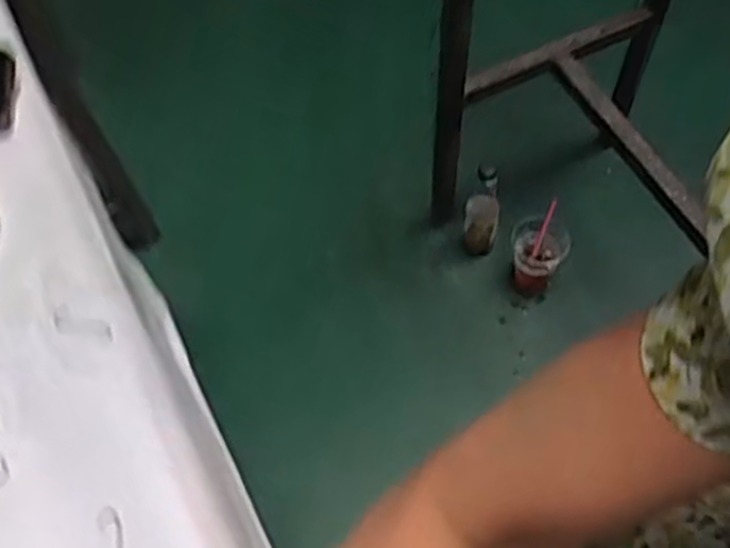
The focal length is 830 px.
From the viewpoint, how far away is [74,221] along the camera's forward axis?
0.568m

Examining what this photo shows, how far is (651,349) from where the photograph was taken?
263 millimetres

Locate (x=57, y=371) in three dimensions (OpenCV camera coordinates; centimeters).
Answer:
(-18.1, 5.8, 51.2)

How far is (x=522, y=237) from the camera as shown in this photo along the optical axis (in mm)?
1368

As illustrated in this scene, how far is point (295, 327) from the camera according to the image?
148.0cm

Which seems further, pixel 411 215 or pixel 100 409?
pixel 411 215

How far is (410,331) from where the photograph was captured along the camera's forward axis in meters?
1.502

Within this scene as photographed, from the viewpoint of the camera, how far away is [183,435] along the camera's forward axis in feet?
1.632

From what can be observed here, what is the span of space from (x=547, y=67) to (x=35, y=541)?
100.9cm

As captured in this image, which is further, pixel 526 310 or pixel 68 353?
pixel 526 310

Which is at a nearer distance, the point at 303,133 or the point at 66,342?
the point at 66,342

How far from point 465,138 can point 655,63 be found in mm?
419

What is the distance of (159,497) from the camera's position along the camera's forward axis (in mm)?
465

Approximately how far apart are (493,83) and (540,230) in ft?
0.896

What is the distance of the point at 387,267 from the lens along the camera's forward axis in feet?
4.711

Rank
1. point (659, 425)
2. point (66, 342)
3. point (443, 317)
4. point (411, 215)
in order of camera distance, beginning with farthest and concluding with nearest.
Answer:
point (411, 215)
point (443, 317)
point (66, 342)
point (659, 425)

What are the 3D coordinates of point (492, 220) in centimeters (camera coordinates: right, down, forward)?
(21.5, -9.0, 137.4)

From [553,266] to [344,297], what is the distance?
369mm

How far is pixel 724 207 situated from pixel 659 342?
5.5 cm

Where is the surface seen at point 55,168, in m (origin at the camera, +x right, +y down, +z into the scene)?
(-0.209, -0.072, 0.593)

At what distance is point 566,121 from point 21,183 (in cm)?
99.8

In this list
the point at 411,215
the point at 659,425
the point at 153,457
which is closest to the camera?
the point at 659,425

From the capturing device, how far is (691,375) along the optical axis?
0.248 metres
